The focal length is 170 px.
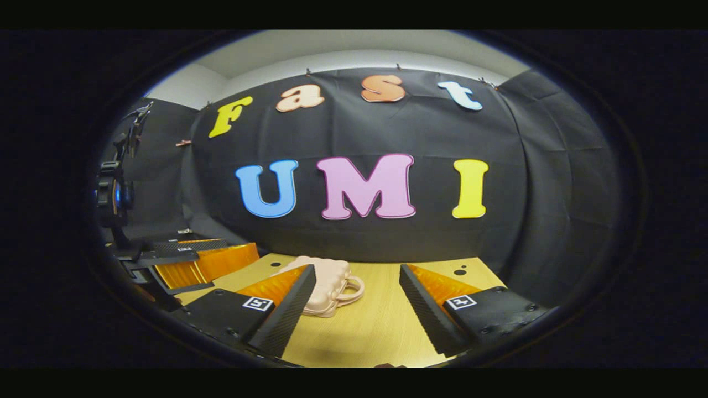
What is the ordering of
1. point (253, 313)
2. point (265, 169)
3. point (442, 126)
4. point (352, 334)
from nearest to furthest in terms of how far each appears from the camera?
point (253, 313)
point (352, 334)
point (442, 126)
point (265, 169)

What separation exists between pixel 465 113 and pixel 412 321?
86.8 centimetres

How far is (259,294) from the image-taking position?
3.21 inches

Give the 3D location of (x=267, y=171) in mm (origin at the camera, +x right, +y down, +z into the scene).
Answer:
(-378, -201, 634)

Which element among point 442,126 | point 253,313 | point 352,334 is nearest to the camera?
point 253,313

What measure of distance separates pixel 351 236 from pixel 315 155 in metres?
0.386

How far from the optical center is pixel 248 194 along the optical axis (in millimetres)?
671

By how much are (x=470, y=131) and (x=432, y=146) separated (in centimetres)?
22.4

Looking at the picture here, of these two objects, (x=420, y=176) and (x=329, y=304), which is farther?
(x=420, y=176)

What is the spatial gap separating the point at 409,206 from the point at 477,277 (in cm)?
47.4

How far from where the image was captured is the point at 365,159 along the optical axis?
556 mm

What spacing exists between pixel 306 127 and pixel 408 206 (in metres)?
0.522

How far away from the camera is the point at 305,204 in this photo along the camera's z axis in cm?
64.8

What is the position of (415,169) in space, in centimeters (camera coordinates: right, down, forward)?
(21.3, -16.9, 54.4)

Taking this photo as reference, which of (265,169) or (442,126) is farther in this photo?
(265,169)

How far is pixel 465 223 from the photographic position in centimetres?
57.8

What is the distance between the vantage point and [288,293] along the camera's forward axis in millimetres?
90

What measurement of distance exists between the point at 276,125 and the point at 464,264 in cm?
111.5

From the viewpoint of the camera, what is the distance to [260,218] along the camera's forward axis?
711 mm

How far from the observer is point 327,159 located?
57.3 cm

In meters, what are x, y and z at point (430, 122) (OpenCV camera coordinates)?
(0.282, -0.375, 0.478)

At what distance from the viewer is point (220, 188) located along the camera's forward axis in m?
0.612

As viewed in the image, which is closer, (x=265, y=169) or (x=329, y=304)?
(x=329, y=304)
